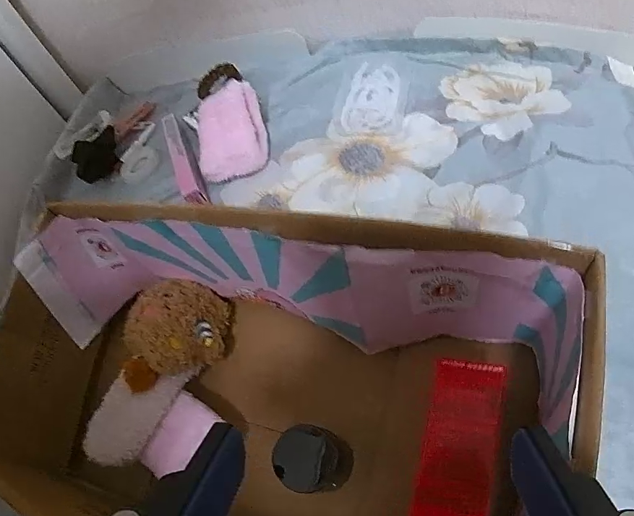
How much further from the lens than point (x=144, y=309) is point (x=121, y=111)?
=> ~0.237 m
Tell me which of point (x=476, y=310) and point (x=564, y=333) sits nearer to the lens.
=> point (x=564, y=333)
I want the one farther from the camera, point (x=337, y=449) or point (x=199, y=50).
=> point (x=199, y=50)
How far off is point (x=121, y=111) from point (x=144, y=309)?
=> ~0.341 m
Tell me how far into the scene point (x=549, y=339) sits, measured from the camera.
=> ~0.175 m
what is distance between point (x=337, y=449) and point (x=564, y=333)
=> ~0.121 m
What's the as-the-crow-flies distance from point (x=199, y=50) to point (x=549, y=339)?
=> ~0.418 m
